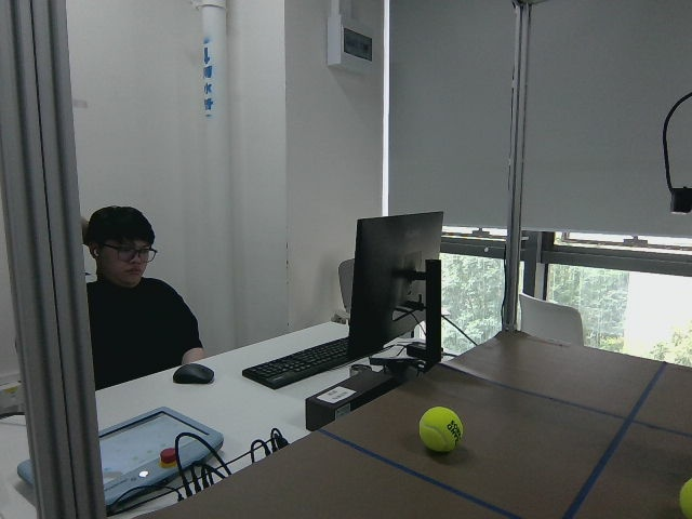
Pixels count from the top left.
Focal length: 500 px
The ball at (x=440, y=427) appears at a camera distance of 77.1 cm.
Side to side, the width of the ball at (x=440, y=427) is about 6.7 cm.
